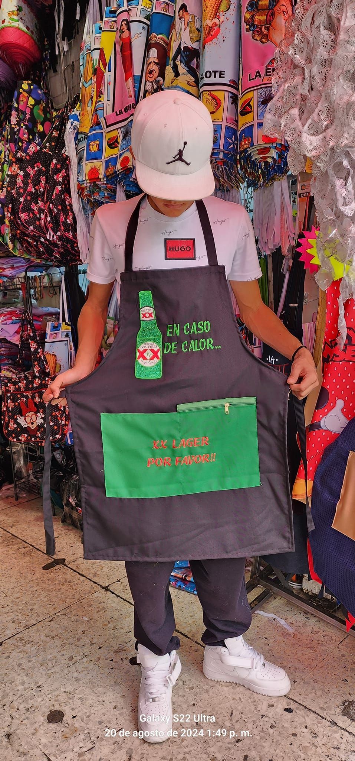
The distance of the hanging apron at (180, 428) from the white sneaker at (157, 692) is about 2.5 feet.
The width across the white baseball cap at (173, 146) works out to 0.6 feet.
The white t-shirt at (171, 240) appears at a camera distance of 5.2 feet.
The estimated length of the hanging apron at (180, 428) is 3.0 feet.
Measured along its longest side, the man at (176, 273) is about 5.4 feet.
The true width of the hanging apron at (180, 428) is 1.8 feet.
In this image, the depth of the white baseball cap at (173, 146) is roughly 4.7 feet.
